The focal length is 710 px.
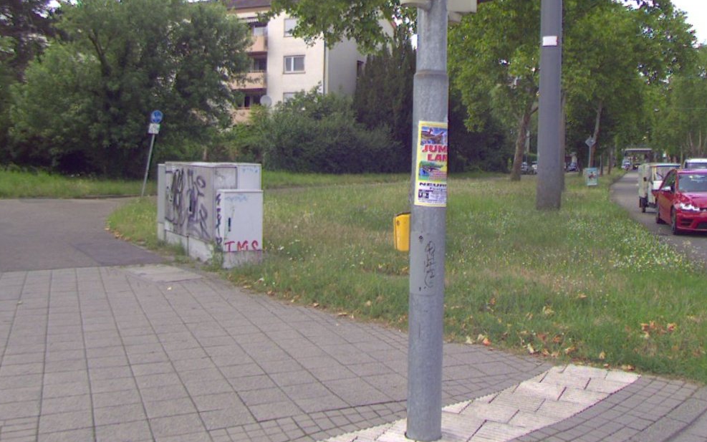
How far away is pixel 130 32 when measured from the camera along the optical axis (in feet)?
85.8

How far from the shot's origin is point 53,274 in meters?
9.21

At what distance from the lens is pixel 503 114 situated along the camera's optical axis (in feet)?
128

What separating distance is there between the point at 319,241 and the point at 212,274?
2.59 meters

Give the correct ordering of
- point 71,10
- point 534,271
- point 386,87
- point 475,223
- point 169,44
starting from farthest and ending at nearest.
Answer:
point 386,87, point 169,44, point 71,10, point 475,223, point 534,271

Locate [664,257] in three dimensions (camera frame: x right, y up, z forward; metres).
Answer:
(3.97, -0.44, 9.13)

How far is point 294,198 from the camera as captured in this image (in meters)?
20.2

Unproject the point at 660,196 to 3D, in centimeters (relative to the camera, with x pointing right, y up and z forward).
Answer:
(812, 63, 1884)

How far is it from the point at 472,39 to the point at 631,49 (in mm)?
16896

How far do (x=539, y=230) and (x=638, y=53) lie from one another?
31.3 m

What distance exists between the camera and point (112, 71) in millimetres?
28895

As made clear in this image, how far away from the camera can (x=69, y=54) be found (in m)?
26.7

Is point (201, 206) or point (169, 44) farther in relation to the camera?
point (169, 44)

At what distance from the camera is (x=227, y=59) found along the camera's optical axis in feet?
105

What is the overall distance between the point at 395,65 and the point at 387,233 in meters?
41.5

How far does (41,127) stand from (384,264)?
77.7 ft

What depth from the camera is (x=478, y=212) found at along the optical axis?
1714 centimetres

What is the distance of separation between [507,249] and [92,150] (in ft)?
75.9

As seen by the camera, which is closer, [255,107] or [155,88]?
[155,88]

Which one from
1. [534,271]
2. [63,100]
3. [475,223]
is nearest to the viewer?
[534,271]

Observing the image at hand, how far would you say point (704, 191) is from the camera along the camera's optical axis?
626 inches

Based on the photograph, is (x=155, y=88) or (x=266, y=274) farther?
(x=155, y=88)

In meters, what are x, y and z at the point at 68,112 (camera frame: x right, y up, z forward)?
(-11.18, 4.09, 27.64)
